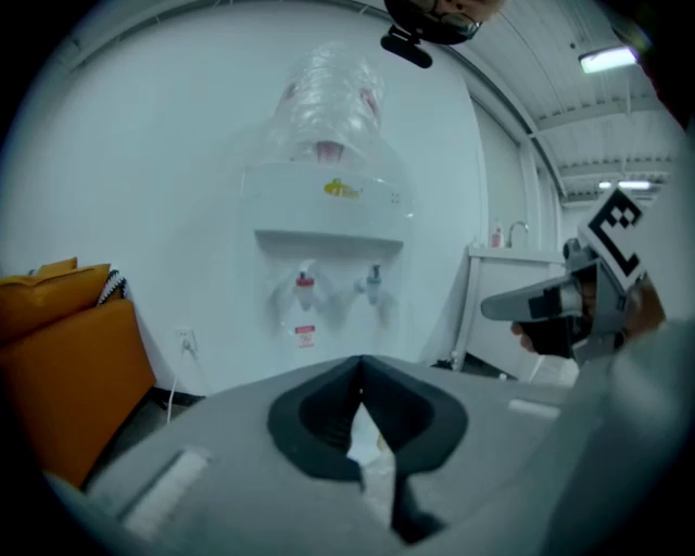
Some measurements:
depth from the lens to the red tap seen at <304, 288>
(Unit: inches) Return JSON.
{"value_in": 9.2}
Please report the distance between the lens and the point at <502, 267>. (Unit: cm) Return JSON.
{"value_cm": 66.0}
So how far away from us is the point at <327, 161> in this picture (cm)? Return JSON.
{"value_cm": 29.6}
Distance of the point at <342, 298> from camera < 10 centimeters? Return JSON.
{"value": false}
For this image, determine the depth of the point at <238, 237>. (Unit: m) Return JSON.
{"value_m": 0.478}
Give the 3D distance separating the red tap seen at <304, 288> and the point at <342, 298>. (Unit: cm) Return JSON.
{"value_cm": 6.3}
